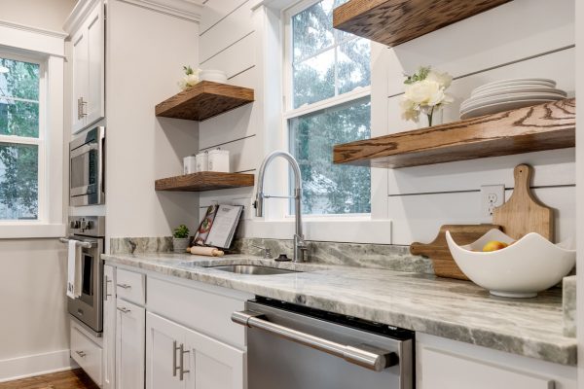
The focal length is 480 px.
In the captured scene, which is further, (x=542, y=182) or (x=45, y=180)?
(x=45, y=180)

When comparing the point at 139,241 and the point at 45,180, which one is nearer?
the point at 139,241

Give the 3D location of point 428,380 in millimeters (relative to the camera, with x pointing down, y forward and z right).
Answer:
(366, 938, 269)

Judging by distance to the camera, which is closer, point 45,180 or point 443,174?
point 443,174

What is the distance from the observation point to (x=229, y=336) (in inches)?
61.2

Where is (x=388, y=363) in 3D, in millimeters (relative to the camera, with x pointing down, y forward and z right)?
(342, 966, 196)

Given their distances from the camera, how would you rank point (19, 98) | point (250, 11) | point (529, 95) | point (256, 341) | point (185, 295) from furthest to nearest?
point (19, 98) → point (250, 11) → point (185, 295) → point (256, 341) → point (529, 95)

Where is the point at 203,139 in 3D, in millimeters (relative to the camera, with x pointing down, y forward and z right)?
(-353, 3066, -566)

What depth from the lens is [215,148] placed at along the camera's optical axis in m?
2.91

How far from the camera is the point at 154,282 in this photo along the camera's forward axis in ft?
6.94

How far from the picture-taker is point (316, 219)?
2.26m

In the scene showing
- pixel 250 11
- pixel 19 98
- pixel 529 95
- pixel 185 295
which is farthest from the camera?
pixel 19 98

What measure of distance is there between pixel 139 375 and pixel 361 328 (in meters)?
1.55

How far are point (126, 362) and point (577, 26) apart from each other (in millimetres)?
2372

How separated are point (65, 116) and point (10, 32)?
638 mm

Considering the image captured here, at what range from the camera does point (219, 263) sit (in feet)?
7.51

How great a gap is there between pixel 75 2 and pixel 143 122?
4.65 ft

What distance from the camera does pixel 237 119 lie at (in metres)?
2.72

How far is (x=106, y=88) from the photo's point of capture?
279 centimetres

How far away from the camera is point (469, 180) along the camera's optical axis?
1518 millimetres

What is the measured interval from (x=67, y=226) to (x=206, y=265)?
168 centimetres

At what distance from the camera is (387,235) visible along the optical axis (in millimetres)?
1780

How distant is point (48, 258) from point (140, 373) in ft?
5.14
